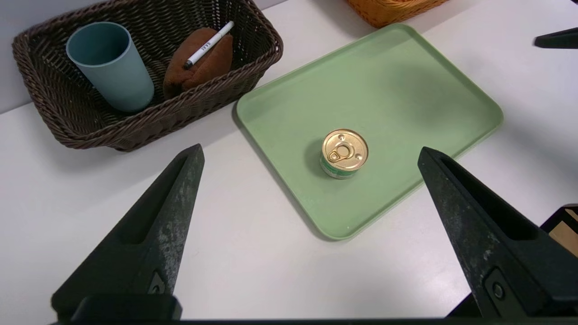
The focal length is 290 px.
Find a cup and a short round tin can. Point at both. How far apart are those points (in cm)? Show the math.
Cup: pixel (101, 50), depth ≈ 37.7 cm
Short round tin can: pixel (344, 148), depth ≈ 40.5 cm
Difference across the image ≈ 34.6 cm
Depth difference = 40.5 − 37.7 = 2.8 cm
Total distance = √(difference across the image² + depth difference²) = √(34.6² + 2.8²) = 34.7 cm
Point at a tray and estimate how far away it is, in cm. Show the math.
Position in the image: (384, 89)
Opposite edges: (324, 56), (419, 183)
Size in the image = √((419 − 324)² + (183 − 56)²) = 159 px
Physical size ≈ 26.7 cm
Depth = focal length × physical size / size in the image = 290 × 26.7 / 159 = 48.7 cm
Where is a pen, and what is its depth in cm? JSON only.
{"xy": [221, 33], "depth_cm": 42.4}
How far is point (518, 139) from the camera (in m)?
0.472
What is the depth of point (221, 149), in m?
0.431
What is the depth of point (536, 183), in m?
0.440
